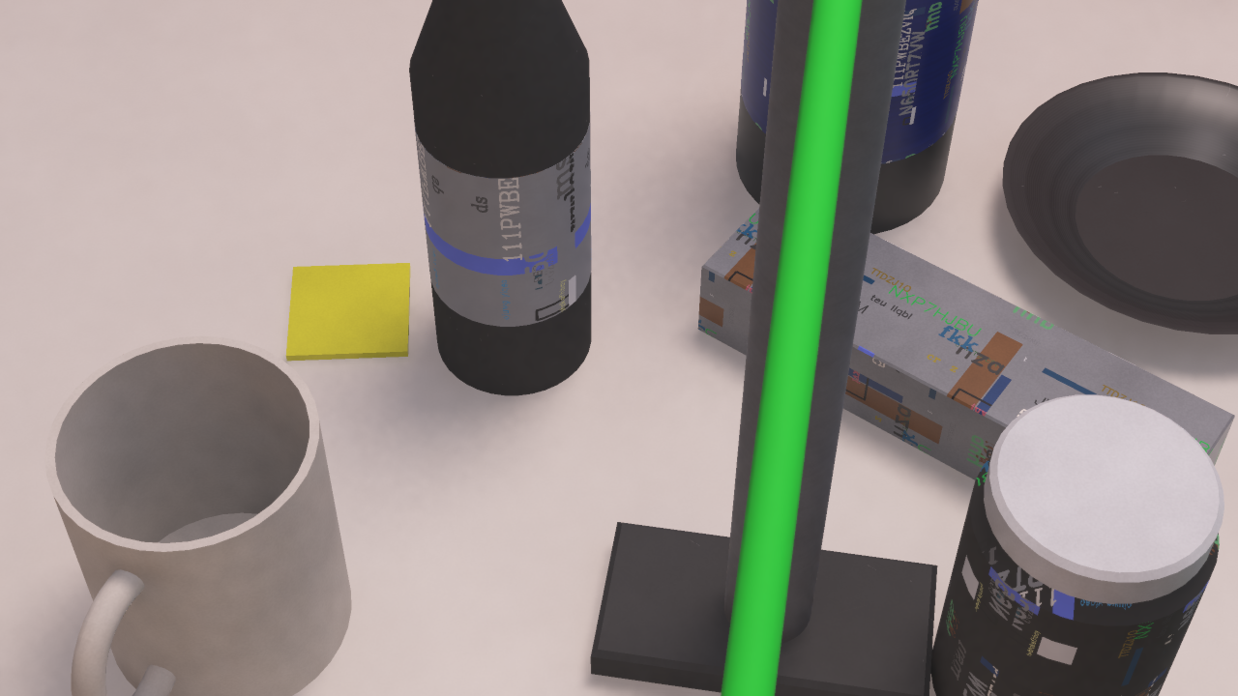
Is the jar at (1079,555) further back in the scene than the tile at (349,311)? Answer yes or no.
No.
Estimate the distance between the camera and the spot at pixel (258,390). Answer in cm. Leave out the unit.
61.7
Determine the additional camera distance of the spot at pixel (973,467) over the spot at pixel (770,346). Answer in cm. Leave out the unit.
37.7
What distance separates the spot at pixel (398,204) from the camera in cm? Leave out the unit.
78.2
How far away does the spot at pixel (539,401) sit from the point where this was shot in cm? Leave out the unit.
71.5
